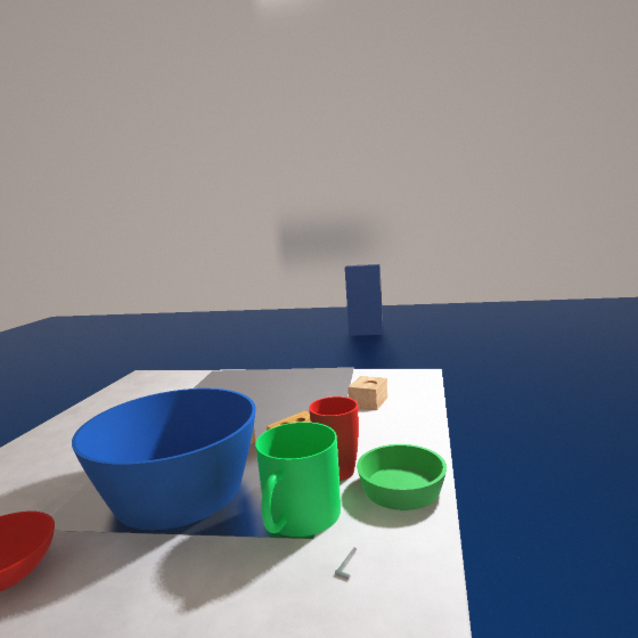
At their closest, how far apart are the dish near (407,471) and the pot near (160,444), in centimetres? 14.3
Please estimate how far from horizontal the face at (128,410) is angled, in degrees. 76
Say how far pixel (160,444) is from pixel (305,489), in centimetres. 29.9
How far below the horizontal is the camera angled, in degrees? 12
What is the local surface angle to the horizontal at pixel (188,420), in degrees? 73
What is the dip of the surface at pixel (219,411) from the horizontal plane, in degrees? 74
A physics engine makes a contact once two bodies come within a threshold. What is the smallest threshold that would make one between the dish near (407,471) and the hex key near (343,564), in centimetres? 7.9
